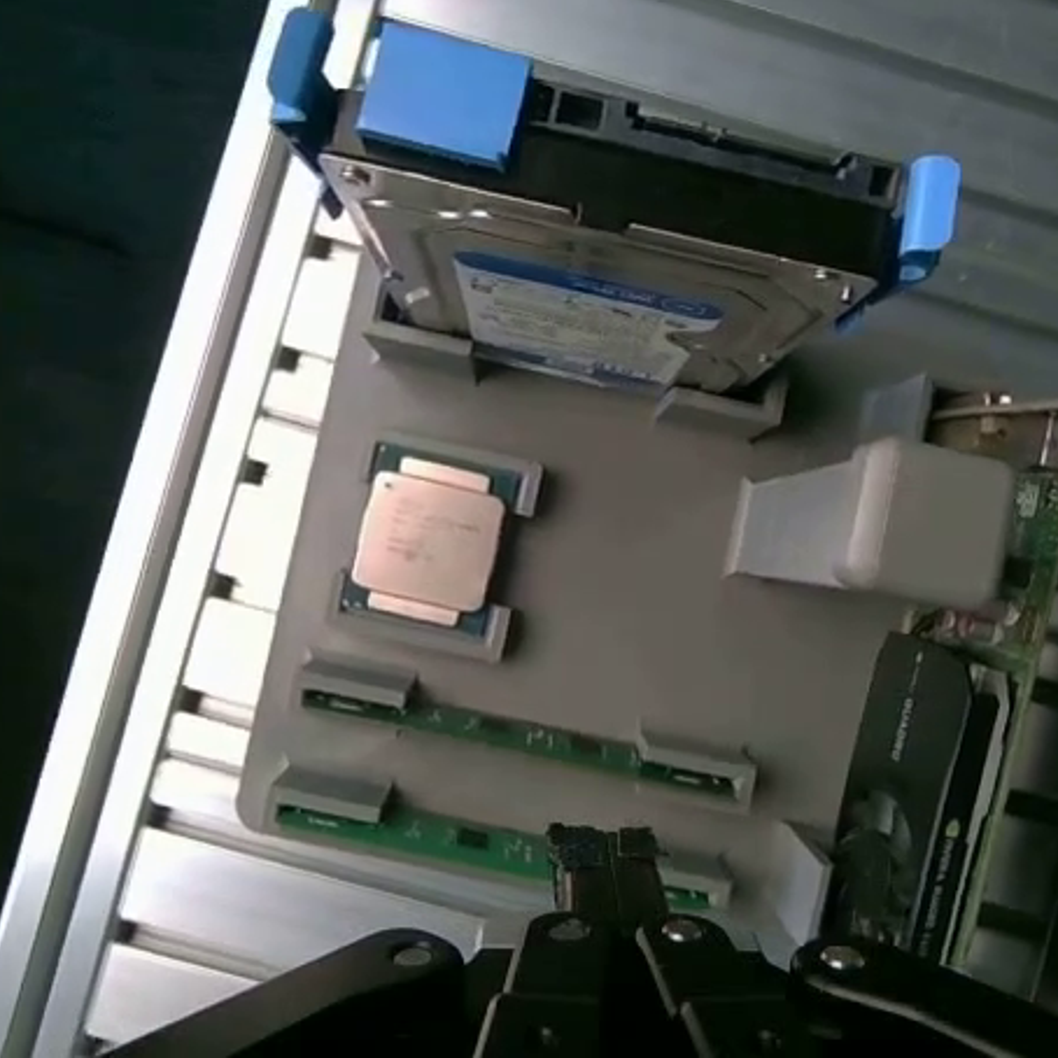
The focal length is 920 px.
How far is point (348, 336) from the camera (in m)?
0.31
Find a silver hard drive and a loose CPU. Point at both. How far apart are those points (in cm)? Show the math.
Silver hard drive: pixel (597, 290), depth ≈ 19.5 cm
Loose CPU: pixel (429, 544), depth ≈ 28.9 cm
Offset across the image ≈ 7.5 cm
Depth offset = 28.9 − 19.5 = 9.4 cm
Straight-line distance = √(offset across the image² + depth offset²) = √(7.5² + 9.4²) = 12.0 cm
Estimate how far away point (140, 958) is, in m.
0.30
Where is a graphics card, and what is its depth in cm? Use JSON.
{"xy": [912, 779], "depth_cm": 24.6}
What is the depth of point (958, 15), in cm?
32.4
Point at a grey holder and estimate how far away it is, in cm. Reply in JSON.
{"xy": [630, 618], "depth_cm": 30.3}
